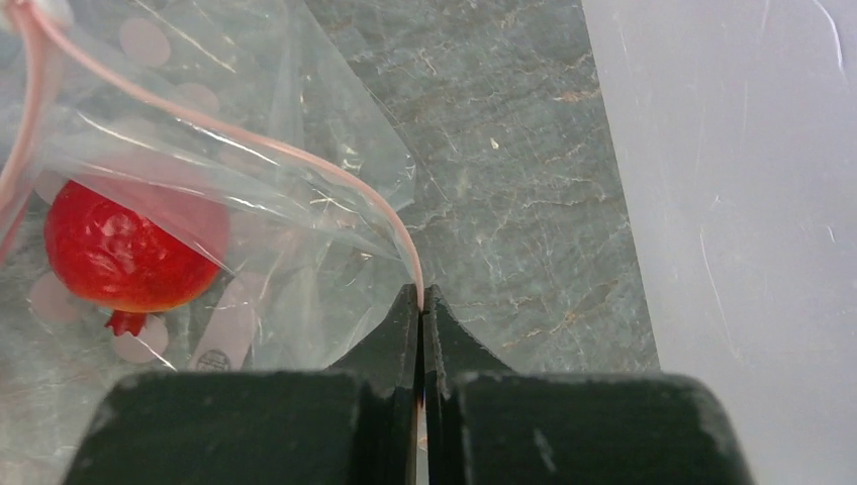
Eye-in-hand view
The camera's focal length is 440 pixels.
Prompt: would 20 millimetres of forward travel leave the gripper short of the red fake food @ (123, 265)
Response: yes

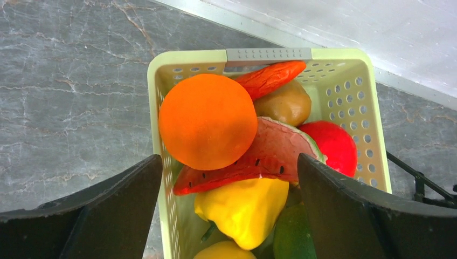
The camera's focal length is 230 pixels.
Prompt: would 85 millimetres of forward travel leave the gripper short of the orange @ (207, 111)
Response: no

